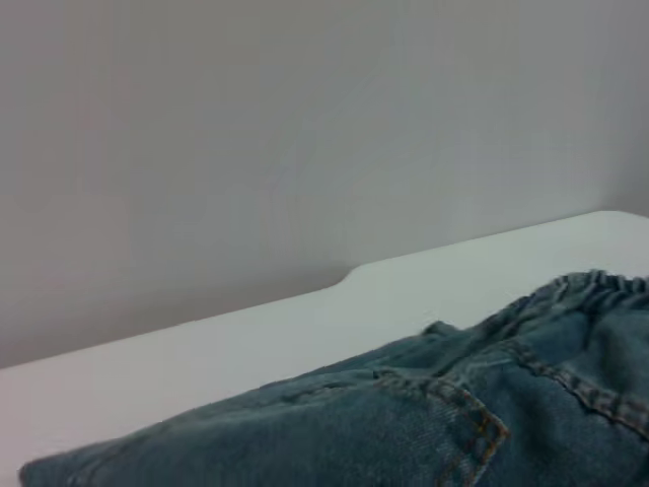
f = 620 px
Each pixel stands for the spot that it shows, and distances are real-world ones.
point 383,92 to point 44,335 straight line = 28.8 cm
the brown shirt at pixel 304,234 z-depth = Not in view
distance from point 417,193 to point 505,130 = 10.5 cm
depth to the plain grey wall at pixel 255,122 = 41.4 cm
